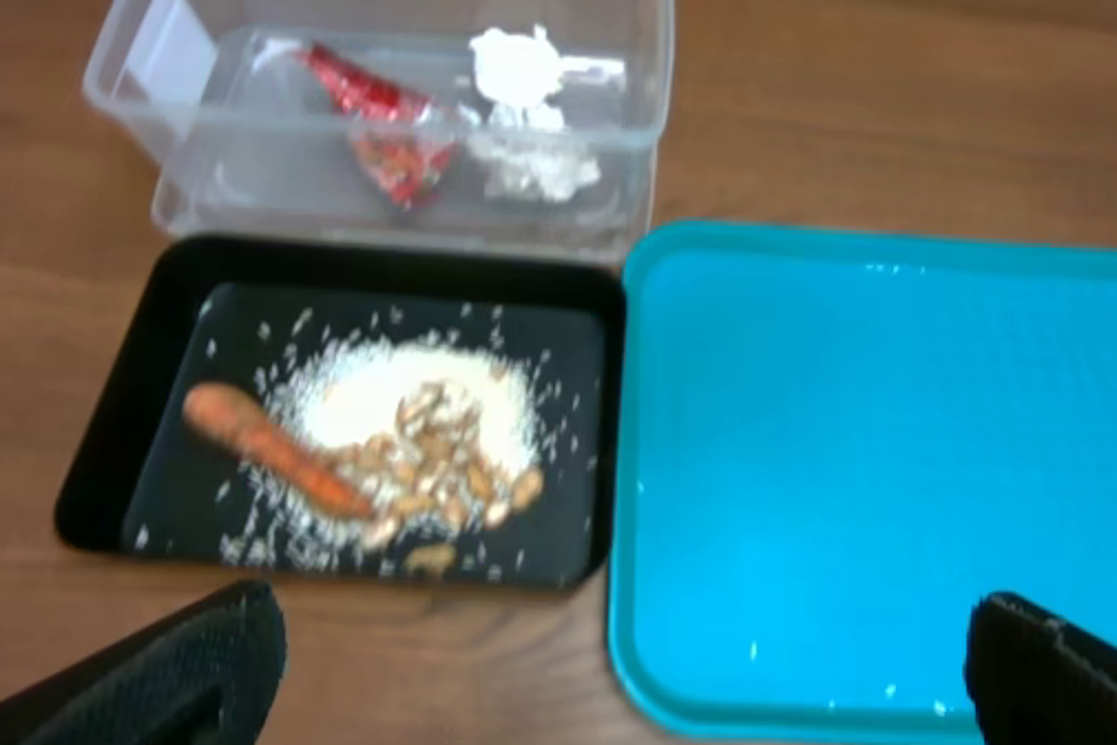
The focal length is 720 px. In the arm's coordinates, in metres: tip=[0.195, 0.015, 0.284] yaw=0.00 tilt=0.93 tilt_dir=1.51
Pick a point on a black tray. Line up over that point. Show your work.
Black tray: at (131, 496)
Spot straight below the gripper: (574, 699)
Error right in the picture ≈ -0.240 m
Error up in the picture ≈ 0.095 m
Picture right, in the arm's axes = (cos(yaw), sin(yaw)) = (cos(0.00), sin(0.00)) = (1.000, 0.000)
Picture up, in the arm's axes = (-sin(yaw), cos(yaw)) = (0.000, 1.000)
Move = error right × picture right + error up × picture up = -0.240 × (1.000, 0.000) + 0.095 × (0.000, 1.000) = (-0.240, 0.095) m
Goal = tip + move = (0.195, 0.015) + (-0.240, 0.095) = (-0.045, 0.110) m
Length of the move = √((-0.240)² + 0.095²) = 0.258 m
Lined up before moving (within 0.02 m)? 0.258 ≥ 0.02, so no
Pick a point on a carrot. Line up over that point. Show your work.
Carrot: at (224, 416)
Spot straight below the gripper: (574, 699)
Error right in the picture ≈ -0.192 m
Error up in the picture ≈ 0.133 m
Picture right, in the arm's axes = (cos(yaw), sin(yaw)) = (cos(0.00), sin(0.00)) = (1.000, 0.000)
Picture up, in the arm's axes = (-sin(yaw), cos(yaw)) = (0.000, 1.000)
Move = error right × picture right + error up × picture up = -0.192 × (1.000, 0.000) + 0.133 × (0.000, 1.000) = (-0.192, 0.133) m
Goal = tip + move = (0.195, 0.015) + (-0.192, 0.133) = (0.003, 0.148) m
Length of the move = √((-0.192)² + 0.133²) = 0.234 m
Lined up before moving (within 0.02 m)? 0.234 ≥ 0.02, so no
